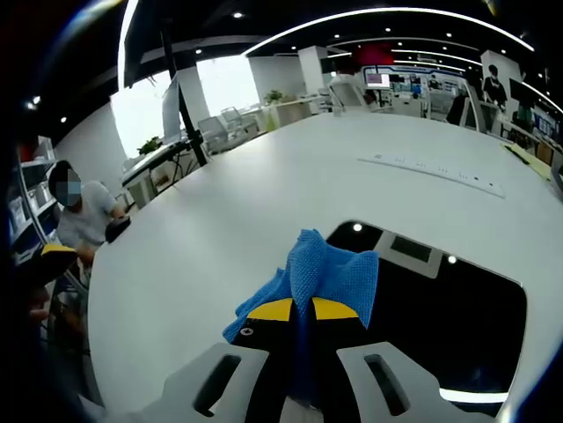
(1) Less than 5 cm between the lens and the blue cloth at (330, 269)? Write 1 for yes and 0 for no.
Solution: 0
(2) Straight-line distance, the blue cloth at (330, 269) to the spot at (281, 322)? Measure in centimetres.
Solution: 5.7 cm.
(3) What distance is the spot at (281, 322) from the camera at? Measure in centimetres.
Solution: 7.9 cm.
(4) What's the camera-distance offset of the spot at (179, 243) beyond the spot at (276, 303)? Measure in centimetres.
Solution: 13.6 cm.
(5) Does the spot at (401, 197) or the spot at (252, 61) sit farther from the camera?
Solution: The spot at (252, 61).
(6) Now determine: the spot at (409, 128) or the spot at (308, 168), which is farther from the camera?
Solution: The spot at (409, 128).
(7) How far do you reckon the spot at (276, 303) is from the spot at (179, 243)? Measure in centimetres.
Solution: 20.8 cm.
